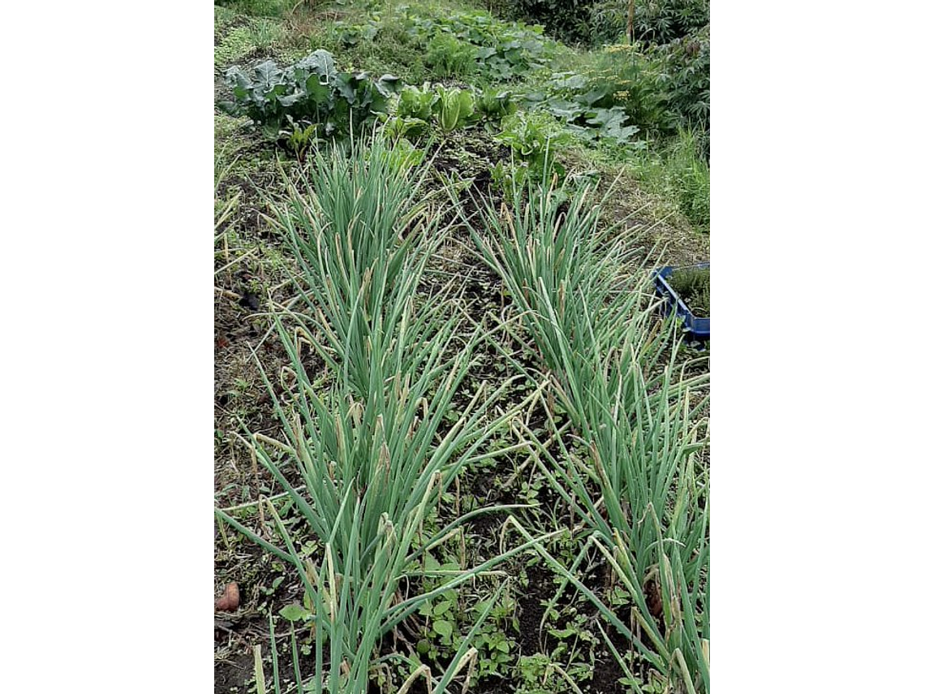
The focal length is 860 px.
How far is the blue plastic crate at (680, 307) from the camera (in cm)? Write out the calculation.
Edges: (696, 263), (696, 342)
Real span ≈ 23.8 cm
Span in pixels = 342 − 263 = 79 px
Distance from the camera = focal length × real span / span in pixels = 860 × 23.8 / 79 = 259.1 cm
